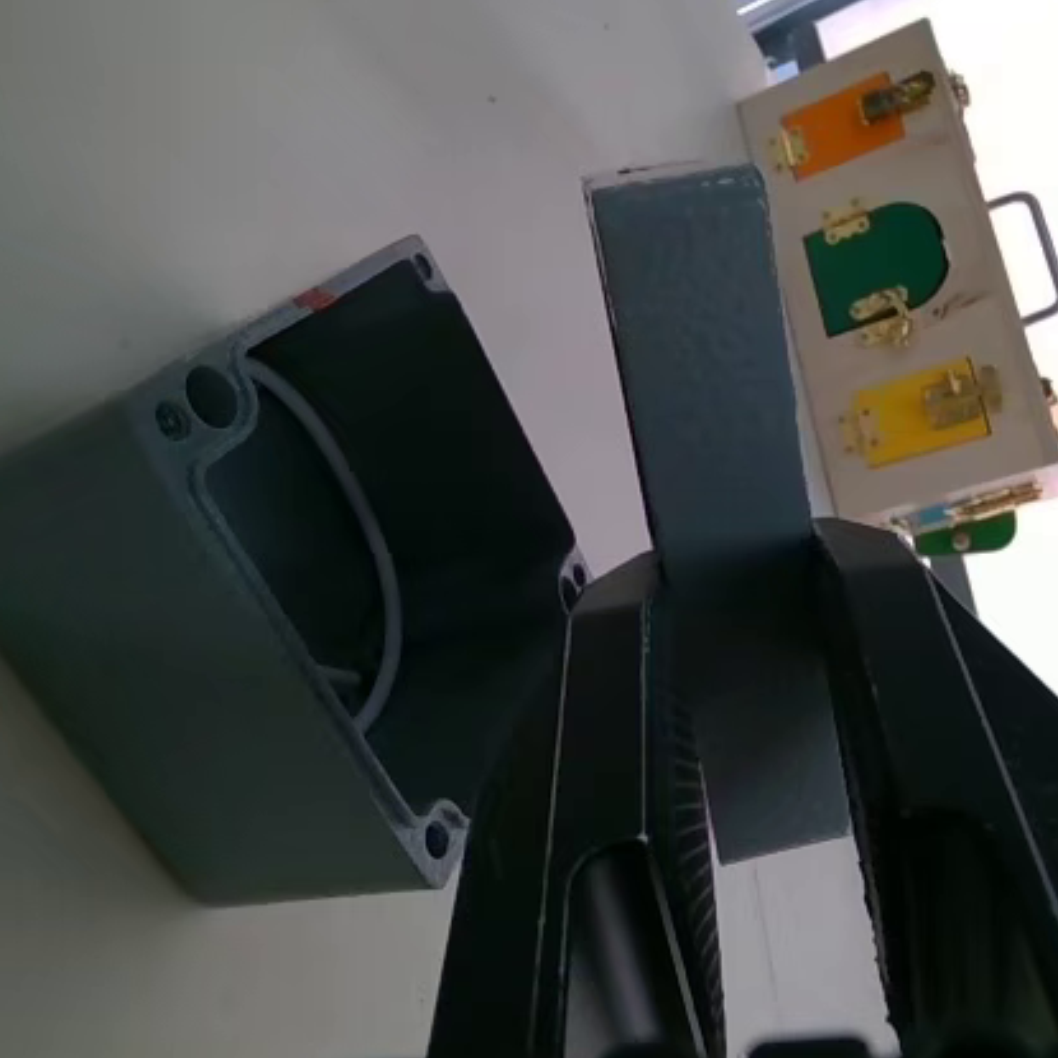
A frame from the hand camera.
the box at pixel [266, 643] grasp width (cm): 8.3
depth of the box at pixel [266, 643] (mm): 108
